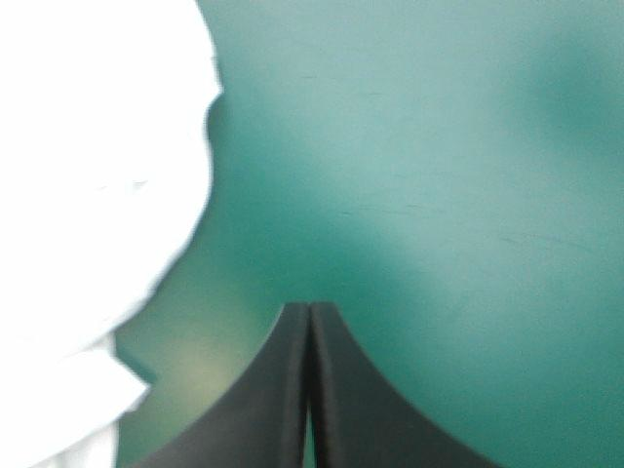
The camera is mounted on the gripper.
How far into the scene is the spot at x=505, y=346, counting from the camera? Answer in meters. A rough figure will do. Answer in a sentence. The z-distance from the camera to the spot at x=505, y=346 is 0.28m.
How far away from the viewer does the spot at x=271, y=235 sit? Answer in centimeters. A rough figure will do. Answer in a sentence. The depth of the spot at x=271, y=235 is 31cm.
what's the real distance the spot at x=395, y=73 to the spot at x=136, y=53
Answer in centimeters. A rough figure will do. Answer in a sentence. The distance of the spot at x=395, y=73 from the spot at x=136, y=53 is about 17cm.
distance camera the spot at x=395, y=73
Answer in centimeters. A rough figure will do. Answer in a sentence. Measured from the camera, the spot at x=395, y=73 is 31cm away.
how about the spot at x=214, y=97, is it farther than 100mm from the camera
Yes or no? Yes
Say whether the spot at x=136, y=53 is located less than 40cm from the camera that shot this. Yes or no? Yes
